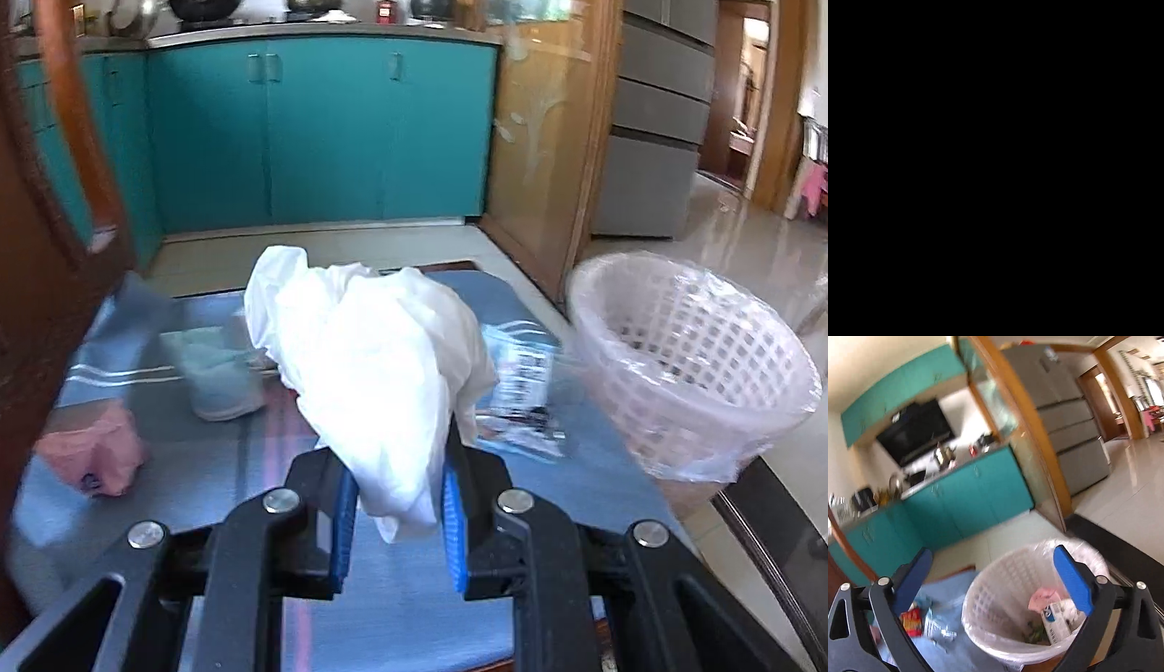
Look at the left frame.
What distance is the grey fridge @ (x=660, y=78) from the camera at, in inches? It's about 55.5 in away.
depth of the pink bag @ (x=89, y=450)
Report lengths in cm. It's 21.0 cm away.
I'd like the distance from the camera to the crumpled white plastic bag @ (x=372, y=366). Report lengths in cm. Maybe 10.1 cm.
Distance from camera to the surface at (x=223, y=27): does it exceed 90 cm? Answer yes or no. Yes
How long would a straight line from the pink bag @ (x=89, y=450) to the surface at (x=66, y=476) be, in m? Estimated: 0.028 m.
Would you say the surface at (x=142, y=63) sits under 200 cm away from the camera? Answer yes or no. Yes
